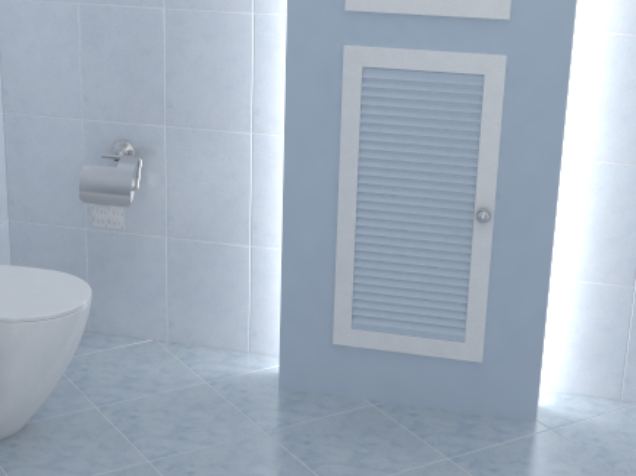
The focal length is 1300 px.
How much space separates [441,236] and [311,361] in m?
0.52

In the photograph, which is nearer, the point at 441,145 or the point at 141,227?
the point at 441,145

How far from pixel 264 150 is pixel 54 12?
0.71 m

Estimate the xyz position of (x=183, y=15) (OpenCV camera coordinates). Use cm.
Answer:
(-37, -61, 354)

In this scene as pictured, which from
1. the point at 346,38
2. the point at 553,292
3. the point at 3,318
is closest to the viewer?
the point at 3,318

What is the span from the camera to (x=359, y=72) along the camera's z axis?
129 inches

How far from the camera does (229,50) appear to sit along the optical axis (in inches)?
139

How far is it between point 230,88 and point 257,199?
0.32 meters

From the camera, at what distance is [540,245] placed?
10.9 feet

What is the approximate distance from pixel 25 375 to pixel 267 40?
1111mm

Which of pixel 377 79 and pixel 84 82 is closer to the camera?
pixel 377 79

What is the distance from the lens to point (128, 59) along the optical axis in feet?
11.9

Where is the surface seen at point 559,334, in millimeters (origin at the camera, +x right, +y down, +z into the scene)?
(653, 264, 3589)

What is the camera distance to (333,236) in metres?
3.43

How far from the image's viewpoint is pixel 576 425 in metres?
3.46

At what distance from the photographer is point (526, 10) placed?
3139mm

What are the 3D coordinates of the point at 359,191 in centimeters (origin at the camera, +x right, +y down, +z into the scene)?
(11, -12, 337)

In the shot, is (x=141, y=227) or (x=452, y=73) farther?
(x=141, y=227)

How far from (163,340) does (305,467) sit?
85 centimetres

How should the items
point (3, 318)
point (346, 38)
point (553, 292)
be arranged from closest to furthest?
1. point (3, 318)
2. point (346, 38)
3. point (553, 292)

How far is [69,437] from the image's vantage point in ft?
10.8

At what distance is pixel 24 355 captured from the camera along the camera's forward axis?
121 inches

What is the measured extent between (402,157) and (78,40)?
101 cm
